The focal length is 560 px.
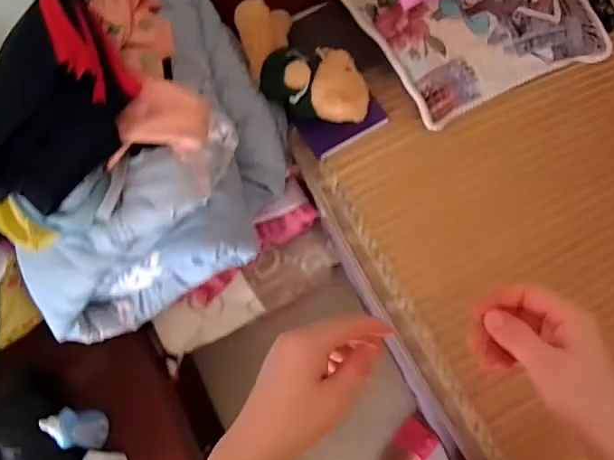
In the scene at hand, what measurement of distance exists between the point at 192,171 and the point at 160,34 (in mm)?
250

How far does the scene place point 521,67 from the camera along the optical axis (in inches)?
36.58

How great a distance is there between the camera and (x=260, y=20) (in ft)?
3.054

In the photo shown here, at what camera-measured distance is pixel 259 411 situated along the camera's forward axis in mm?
373

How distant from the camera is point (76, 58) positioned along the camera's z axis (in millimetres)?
661

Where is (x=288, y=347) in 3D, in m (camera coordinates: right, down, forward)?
(-0.014, 0.081, 0.383)

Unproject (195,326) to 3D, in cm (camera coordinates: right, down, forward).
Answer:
(-21.5, 17.7, 103.4)

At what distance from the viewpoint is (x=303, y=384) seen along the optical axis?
36.9 cm

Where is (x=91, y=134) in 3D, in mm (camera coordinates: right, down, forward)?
(-278, -124, 671)

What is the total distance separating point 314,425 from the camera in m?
0.364

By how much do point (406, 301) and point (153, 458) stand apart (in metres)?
0.559

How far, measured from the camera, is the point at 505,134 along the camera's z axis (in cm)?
92.2

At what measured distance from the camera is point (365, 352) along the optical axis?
1.356ft

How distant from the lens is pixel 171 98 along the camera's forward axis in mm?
705
